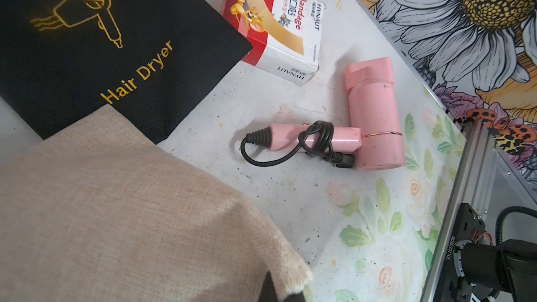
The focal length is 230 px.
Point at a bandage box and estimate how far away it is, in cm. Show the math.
Location: (275, 15)
Edges: (225, 1), (320, 41)
Apparent size = √((320 − 225)² + (41 − 1)²) = 103 px
Real size ≈ 12.9 cm
Depth = focal length × real size / apparent size = 230 × 12.9 / 103 = 28.8 cm
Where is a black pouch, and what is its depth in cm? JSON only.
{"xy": [84, 32], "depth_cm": 23.5}
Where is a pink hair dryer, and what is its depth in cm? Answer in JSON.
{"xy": [366, 146], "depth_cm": 31.7}
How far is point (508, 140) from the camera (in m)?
0.547
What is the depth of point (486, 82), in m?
0.489
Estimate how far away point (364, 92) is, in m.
0.335
